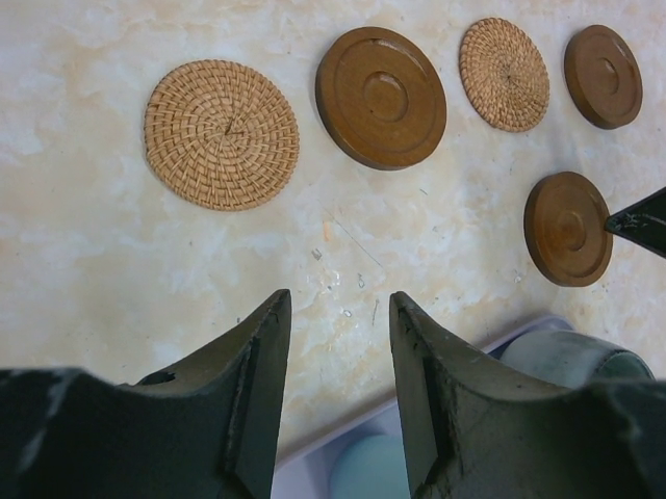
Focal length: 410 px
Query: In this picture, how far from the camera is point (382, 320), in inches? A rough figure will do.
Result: 12 in
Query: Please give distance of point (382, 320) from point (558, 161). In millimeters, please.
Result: 246 mm
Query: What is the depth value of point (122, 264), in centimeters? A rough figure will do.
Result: 23 cm
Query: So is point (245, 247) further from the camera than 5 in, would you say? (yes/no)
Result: yes
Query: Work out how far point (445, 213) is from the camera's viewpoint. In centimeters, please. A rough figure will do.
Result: 33 cm
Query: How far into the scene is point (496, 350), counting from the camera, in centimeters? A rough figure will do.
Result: 33 cm
